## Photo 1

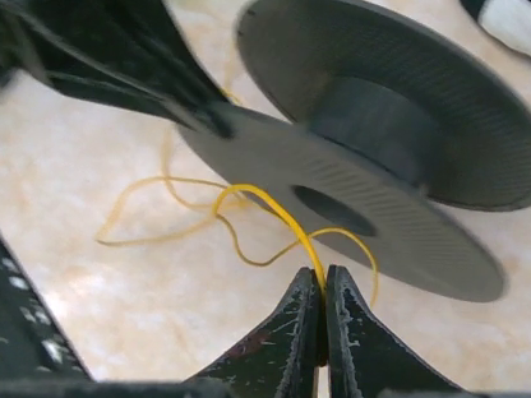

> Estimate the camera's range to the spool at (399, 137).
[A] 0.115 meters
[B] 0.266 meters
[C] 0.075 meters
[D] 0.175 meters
B
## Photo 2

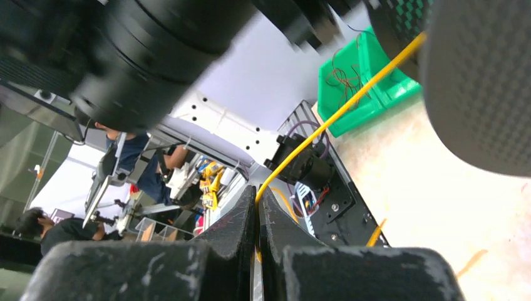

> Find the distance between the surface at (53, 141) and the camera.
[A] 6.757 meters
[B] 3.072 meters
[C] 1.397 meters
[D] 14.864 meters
B
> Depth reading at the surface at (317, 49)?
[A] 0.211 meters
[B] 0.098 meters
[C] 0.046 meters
B
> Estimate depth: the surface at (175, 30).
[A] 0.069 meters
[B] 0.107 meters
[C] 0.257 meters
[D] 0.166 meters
B
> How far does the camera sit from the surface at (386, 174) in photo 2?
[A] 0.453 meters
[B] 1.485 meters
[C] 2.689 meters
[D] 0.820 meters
A
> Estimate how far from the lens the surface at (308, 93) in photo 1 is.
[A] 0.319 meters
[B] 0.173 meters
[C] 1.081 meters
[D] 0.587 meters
A
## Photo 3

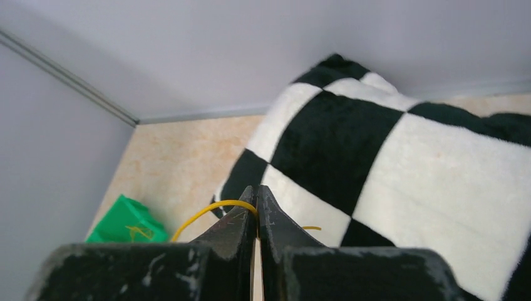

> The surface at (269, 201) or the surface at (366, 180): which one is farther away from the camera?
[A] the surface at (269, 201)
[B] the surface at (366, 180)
B
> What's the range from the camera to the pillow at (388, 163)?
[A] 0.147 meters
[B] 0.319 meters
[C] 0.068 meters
B
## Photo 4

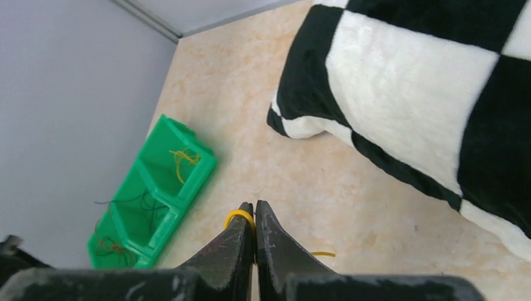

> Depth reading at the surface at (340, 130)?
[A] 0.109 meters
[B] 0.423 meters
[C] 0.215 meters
B
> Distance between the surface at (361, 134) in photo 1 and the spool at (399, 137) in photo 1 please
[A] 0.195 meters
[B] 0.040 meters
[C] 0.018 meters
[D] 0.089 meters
C
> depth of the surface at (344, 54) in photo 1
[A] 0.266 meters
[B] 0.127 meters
A
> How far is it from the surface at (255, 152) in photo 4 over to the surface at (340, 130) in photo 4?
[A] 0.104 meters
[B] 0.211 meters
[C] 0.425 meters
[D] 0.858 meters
B
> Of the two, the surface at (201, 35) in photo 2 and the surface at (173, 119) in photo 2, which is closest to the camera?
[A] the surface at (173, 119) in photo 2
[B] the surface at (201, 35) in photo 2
B
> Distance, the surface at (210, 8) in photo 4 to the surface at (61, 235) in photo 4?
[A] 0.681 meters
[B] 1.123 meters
A
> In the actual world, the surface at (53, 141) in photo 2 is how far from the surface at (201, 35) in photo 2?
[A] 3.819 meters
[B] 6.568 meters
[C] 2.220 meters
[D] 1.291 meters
A
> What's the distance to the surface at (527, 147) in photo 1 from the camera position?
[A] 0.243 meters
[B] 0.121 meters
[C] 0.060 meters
A
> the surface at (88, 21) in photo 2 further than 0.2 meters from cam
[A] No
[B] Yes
A
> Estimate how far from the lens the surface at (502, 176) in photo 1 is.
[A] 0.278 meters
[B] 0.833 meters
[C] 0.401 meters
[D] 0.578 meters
A
